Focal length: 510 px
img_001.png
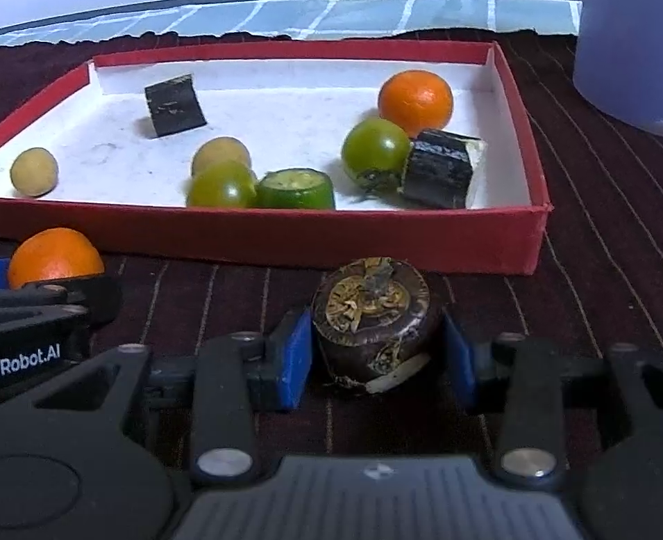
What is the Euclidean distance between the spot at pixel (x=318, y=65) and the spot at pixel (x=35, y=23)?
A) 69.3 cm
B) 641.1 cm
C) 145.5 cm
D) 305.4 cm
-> A
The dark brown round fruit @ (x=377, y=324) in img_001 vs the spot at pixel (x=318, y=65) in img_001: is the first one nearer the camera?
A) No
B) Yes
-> B
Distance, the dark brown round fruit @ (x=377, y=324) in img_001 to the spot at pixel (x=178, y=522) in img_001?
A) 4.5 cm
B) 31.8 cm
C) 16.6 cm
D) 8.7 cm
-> D
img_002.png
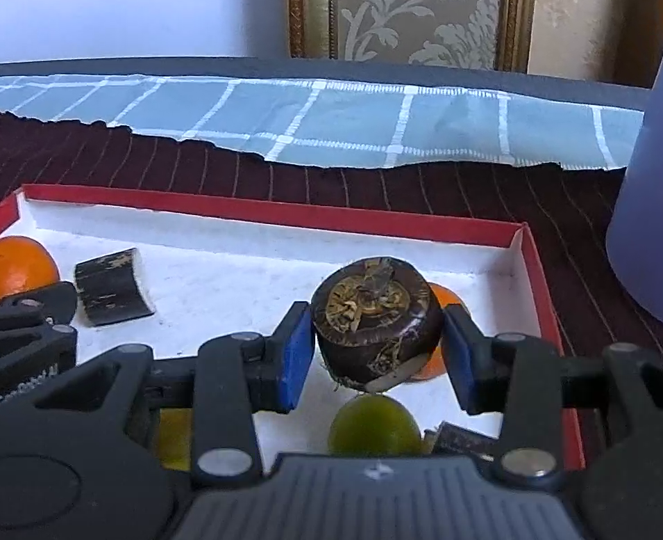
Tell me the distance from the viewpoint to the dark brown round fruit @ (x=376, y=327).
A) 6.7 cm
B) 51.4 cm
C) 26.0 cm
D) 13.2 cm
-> D
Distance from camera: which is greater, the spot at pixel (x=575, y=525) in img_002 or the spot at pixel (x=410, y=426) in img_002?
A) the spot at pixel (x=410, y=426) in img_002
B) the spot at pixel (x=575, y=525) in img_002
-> A
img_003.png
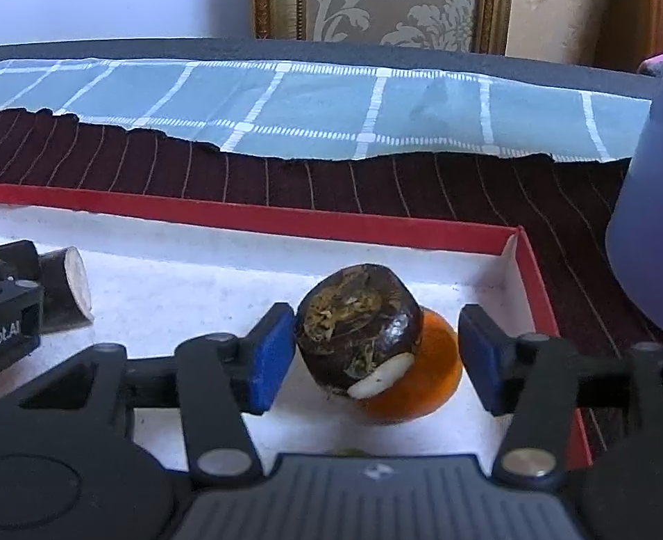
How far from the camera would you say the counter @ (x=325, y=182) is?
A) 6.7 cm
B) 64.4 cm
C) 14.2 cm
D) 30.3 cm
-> D
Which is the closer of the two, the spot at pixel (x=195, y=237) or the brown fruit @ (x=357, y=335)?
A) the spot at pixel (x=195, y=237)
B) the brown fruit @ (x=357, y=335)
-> B
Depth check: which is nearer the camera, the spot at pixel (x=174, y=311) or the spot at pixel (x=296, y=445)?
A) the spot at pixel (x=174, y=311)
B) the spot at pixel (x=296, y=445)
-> B
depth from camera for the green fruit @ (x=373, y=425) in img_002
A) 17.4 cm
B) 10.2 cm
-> A
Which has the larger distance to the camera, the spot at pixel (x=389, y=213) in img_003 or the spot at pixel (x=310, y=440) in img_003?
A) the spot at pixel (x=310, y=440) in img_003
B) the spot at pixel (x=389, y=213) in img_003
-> B
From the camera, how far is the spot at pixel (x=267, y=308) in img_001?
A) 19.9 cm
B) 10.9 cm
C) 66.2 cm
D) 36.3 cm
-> A
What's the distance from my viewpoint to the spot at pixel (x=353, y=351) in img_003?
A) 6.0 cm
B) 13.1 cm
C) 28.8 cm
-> B
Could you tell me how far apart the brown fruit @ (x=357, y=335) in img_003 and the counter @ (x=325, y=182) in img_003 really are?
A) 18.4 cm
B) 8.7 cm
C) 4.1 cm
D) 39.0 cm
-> A
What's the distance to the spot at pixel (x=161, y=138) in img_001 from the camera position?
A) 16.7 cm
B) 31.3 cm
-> B
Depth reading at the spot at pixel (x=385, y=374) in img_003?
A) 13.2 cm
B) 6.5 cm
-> A
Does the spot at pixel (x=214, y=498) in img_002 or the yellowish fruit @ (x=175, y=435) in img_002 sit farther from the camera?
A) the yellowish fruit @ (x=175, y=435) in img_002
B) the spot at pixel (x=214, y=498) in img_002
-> A
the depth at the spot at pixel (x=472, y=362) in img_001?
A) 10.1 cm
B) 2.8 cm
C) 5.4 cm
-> A
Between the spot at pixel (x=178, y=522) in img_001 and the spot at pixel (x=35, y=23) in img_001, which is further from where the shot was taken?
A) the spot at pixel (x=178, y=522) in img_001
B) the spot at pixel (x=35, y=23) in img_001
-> B
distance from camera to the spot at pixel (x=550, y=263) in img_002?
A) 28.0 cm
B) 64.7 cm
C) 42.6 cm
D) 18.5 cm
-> A
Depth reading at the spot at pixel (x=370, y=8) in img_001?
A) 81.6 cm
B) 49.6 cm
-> B
